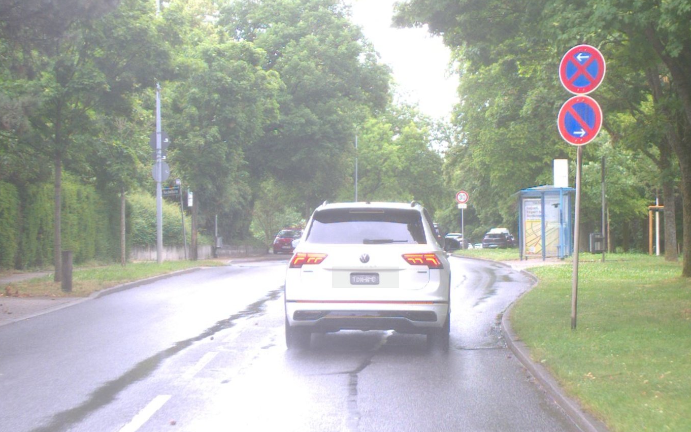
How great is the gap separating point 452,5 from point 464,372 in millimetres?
7925

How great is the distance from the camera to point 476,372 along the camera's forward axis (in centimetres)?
1649

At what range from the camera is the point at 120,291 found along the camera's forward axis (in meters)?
32.0

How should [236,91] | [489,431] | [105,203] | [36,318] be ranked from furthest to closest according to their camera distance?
1. [236,91]
2. [105,203]
3. [36,318]
4. [489,431]

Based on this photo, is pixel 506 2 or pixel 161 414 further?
pixel 506 2

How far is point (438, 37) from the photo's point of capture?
84.5 feet

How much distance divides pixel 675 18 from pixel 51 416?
1125cm

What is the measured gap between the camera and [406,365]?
1753 cm

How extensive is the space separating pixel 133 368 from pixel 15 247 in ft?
77.6

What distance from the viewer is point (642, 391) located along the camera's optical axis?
13.5 meters

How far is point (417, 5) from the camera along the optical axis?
2351cm

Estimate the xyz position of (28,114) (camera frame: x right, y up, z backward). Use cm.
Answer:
(-549, 174, -3009)

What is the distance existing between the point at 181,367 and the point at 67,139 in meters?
17.8

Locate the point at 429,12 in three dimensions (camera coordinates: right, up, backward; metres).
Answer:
(1.14, 2.73, -23.54)

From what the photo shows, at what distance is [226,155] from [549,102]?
42.0 ft

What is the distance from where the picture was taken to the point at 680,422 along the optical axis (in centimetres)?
1138

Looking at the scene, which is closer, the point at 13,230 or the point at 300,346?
the point at 300,346

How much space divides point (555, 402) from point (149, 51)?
22.3 meters

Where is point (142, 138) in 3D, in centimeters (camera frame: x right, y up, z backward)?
(-511, 195, -4377)

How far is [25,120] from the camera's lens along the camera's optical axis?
29.8 m

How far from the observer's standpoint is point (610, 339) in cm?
1847

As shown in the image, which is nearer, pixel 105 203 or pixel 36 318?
pixel 36 318

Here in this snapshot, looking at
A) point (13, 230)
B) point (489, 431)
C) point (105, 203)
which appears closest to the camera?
point (489, 431)
